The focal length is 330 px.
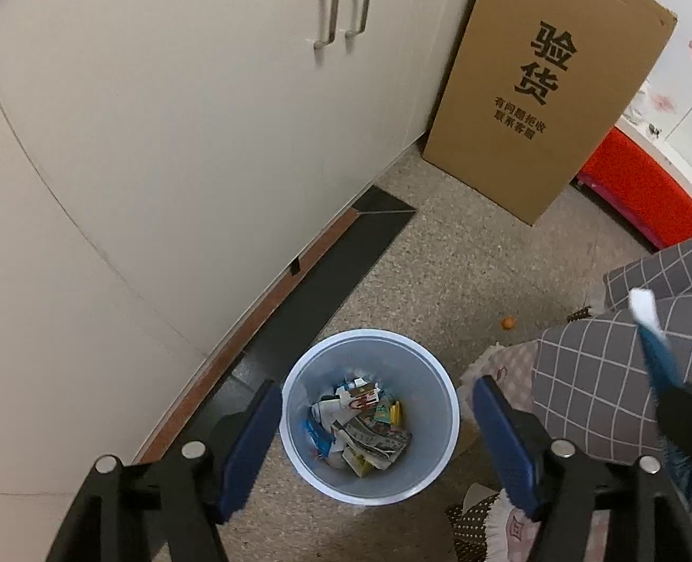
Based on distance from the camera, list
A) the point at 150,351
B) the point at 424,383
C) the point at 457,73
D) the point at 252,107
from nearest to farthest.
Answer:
1. the point at 252,107
2. the point at 150,351
3. the point at 424,383
4. the point at 457,73

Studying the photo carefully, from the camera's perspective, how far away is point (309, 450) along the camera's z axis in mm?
538

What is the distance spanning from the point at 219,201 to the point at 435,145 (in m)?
0.791

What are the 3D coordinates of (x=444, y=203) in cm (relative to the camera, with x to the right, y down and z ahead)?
(29.4, -23.8, 94.3)

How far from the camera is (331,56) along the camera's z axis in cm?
38.5

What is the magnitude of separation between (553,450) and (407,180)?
989mm

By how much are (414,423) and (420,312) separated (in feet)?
0.960

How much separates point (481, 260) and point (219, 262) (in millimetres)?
684

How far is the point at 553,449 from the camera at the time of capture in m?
0.063

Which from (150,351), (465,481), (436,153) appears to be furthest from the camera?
(436,153)

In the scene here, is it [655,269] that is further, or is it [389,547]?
[389,547]

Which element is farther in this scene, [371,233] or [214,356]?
[371,233]

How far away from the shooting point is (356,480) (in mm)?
483

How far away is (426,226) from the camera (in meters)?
0.895

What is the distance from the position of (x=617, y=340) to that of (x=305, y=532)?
2.136 ft

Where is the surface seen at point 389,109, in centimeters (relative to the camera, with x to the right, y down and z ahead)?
(9.0, -38.5, 65.9)

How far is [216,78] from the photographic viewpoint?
0.268m

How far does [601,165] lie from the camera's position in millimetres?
895

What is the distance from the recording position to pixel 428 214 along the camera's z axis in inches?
36.09

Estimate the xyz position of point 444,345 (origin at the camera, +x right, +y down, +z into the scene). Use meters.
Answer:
(0.232, 0.152, 0.736)

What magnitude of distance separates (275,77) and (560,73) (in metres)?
0.677

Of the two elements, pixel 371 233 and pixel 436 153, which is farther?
pixel 436 153

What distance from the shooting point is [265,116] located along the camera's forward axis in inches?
14.62
